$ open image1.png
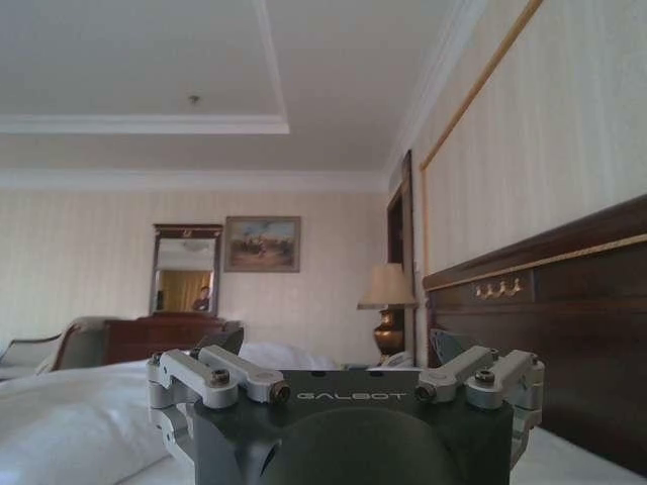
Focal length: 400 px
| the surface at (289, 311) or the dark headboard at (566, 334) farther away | surface at (289, 311) |
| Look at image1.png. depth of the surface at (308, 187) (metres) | 4.19 |
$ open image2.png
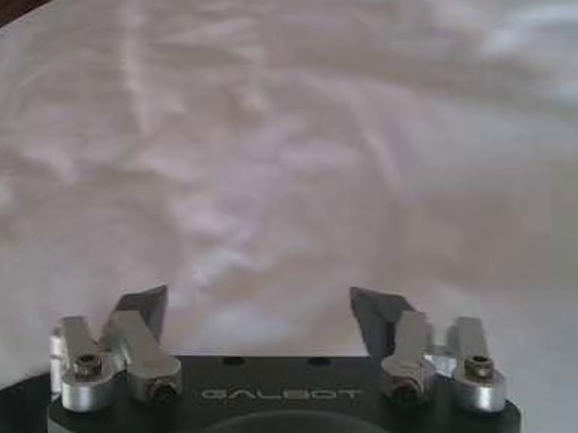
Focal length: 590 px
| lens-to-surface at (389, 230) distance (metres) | 0.36 |
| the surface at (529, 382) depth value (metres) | 0.25 |
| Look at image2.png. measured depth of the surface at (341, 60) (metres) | 0.50 |
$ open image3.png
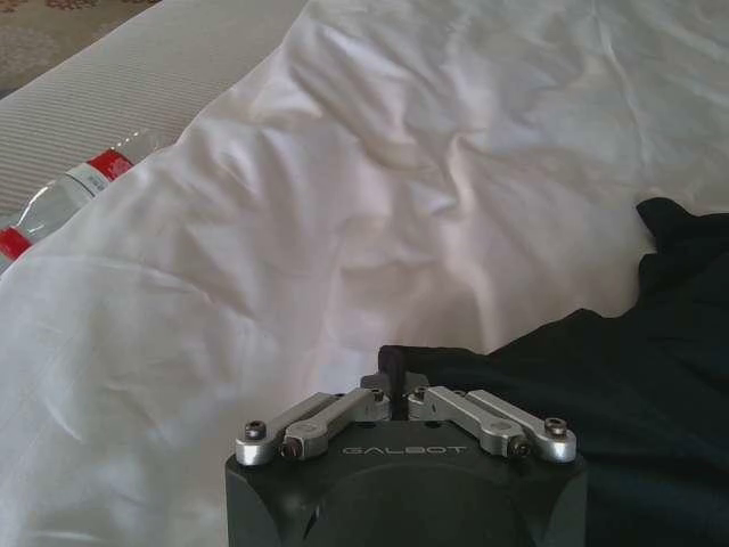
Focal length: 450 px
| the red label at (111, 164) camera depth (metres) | 0.48 |
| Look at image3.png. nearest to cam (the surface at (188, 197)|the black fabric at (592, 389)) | black fabric at (592, 389) |
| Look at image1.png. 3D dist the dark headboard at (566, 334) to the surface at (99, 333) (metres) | 3.70 |
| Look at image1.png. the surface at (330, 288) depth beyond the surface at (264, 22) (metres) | 1.90 |
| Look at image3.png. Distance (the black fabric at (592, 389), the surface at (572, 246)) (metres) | 0.12 |
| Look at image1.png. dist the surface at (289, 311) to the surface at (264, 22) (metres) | 2.64 |
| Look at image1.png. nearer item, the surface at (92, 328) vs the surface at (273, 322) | surface at (92, 328) |
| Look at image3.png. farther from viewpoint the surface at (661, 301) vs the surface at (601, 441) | surface at (661, 301) |
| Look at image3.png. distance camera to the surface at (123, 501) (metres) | 0.17 |
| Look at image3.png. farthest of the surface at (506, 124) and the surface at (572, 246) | surface at (506, 124) |
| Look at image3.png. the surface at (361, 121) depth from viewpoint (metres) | 0.40 |
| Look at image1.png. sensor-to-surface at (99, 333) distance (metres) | 3.56 |
